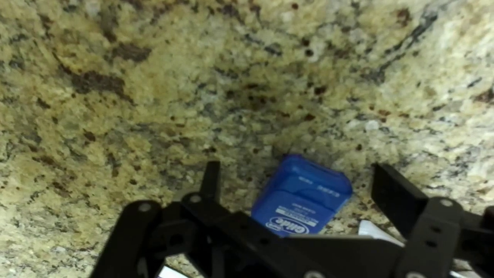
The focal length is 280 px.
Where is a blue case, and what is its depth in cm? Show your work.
Location: (305, 195)
Edges: (270, 177), (331, 218)
Size in the image = sqrt((331 - 270)**2 + (218 - 177)**2) = 73 px
True size ~ 4.0 cm
Depth = focal length * true size / size in the image = 280 * 4.0 / 73 = 15.3 cm
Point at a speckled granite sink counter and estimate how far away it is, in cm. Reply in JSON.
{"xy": [154, 96], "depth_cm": 14.3}
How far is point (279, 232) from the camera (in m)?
0.163
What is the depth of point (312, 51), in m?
0.126
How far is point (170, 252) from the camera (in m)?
0.113
